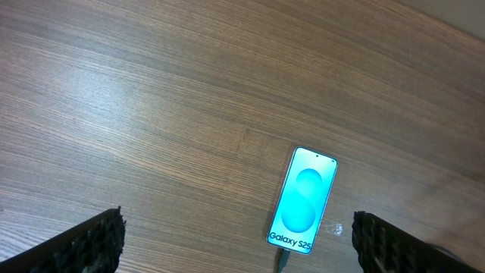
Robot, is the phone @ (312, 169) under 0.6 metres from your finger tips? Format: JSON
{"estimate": true}
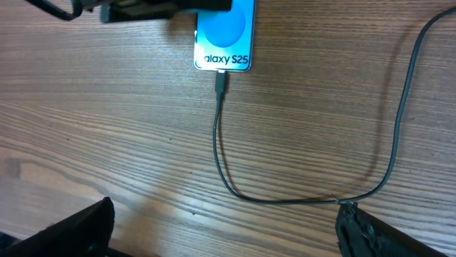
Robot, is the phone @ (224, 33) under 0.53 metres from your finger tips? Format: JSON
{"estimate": true}
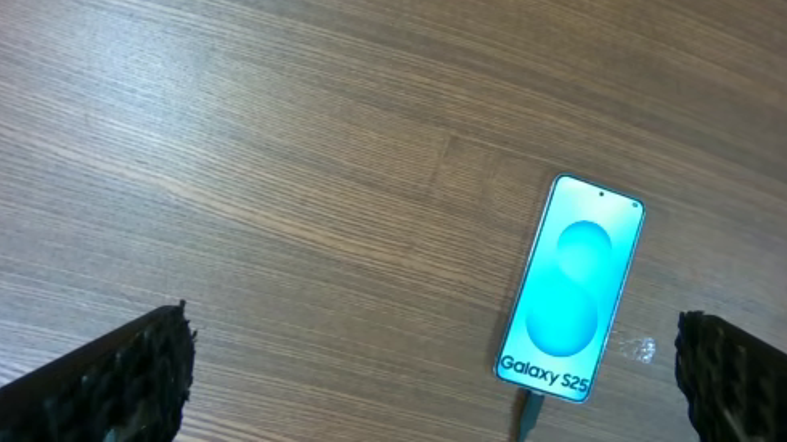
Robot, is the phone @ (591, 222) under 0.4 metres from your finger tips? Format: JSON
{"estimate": true}
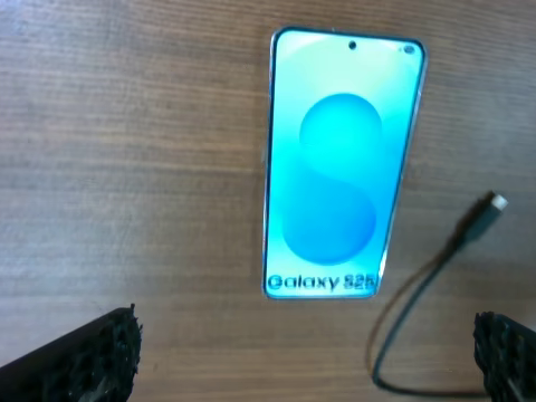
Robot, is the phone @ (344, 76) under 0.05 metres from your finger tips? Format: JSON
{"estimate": false}
